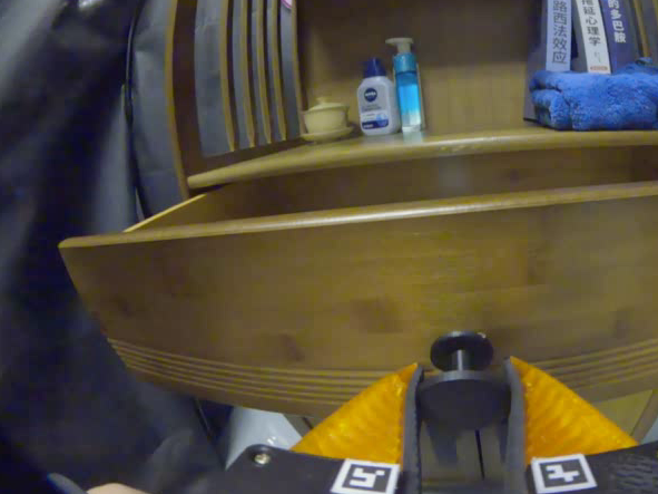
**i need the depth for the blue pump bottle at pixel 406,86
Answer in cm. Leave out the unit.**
52.0

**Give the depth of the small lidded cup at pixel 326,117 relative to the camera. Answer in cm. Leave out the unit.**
55.3

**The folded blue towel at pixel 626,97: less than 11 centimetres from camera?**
no

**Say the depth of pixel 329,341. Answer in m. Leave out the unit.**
0.156

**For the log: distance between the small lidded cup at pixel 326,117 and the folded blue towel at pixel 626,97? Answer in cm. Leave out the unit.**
44.0

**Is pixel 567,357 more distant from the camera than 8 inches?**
no

